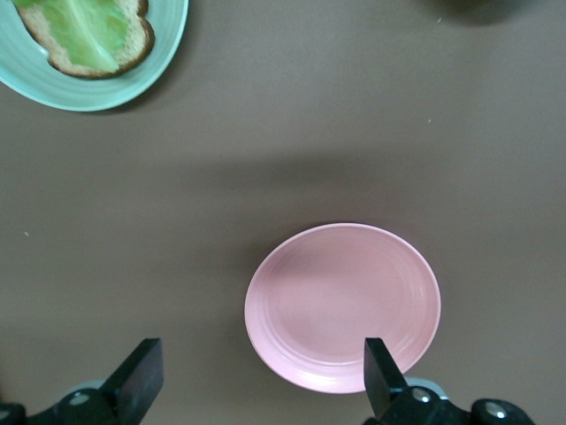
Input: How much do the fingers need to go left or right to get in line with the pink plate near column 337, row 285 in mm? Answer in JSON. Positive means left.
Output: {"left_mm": -64}
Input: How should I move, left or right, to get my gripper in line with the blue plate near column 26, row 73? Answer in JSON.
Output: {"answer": "left"}
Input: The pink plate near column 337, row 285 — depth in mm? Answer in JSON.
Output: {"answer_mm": 362}
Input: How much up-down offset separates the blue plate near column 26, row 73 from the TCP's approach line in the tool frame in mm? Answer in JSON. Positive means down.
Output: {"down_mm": -174}
